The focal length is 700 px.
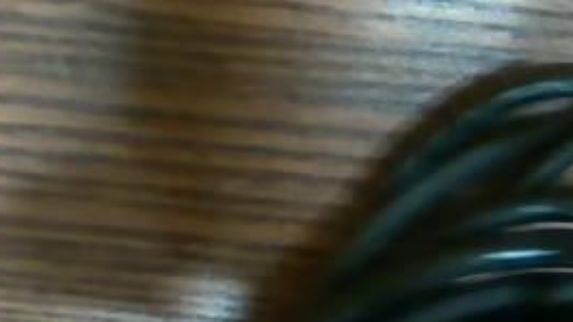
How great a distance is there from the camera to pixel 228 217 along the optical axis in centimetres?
10.6

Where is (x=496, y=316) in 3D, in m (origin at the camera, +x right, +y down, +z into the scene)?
(0.031, 0.023, 0.105)

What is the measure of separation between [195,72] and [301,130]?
0.017 meters

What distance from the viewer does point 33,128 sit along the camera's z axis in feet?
0.336

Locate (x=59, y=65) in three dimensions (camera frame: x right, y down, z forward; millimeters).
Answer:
(-32, -14, 100)

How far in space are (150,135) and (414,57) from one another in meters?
0.040

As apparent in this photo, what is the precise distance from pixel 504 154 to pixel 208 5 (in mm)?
47

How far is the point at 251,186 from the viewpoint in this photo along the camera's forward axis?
4.13 inches

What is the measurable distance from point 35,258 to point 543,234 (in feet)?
0.250

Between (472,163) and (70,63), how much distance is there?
5.9 cm

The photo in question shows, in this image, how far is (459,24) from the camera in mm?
99

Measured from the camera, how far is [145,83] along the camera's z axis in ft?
0.330

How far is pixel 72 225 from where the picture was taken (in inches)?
4.18

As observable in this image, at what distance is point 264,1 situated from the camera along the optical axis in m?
0.098

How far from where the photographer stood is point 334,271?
0.107 metres

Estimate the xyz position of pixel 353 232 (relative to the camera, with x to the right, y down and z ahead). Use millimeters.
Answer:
(10, 11, 106)

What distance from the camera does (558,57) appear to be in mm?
100

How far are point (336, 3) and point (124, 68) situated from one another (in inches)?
1.23
